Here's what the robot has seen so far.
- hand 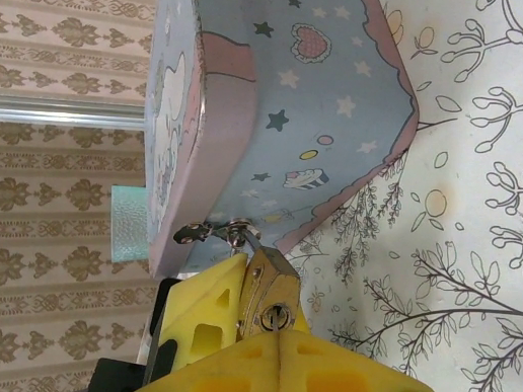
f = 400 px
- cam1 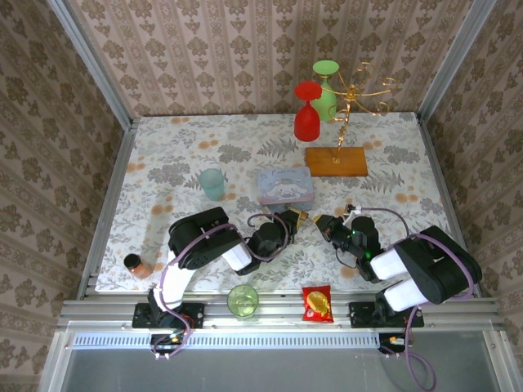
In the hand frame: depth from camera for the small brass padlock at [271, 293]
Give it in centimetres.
11.5
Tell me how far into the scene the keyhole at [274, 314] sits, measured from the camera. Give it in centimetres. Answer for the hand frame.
11.7
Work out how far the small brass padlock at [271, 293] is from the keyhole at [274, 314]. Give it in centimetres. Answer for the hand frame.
0.7
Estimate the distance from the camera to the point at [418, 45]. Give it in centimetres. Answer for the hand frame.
13.2
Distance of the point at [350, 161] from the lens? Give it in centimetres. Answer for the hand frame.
14.1
